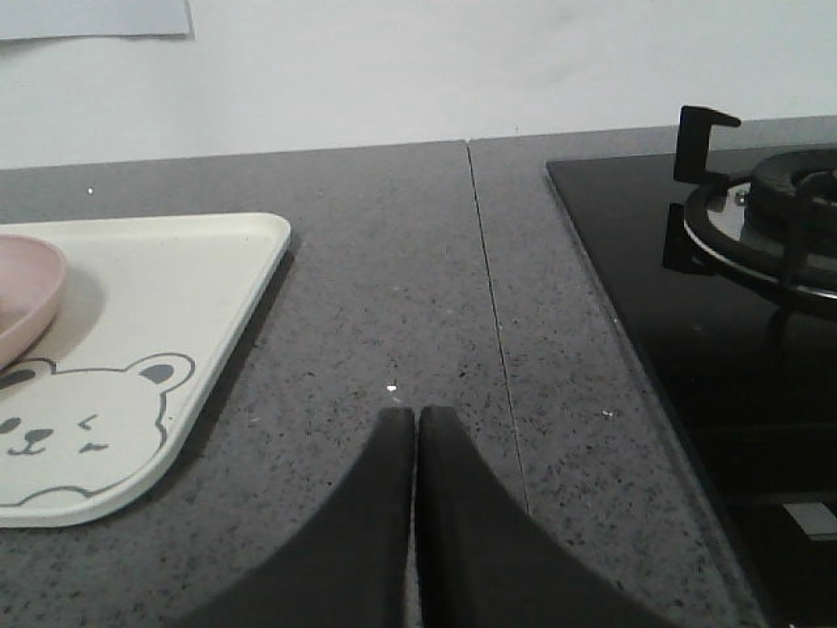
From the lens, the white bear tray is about 36.6 centimetres away.
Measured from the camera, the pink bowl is 38.4 centimetres away.
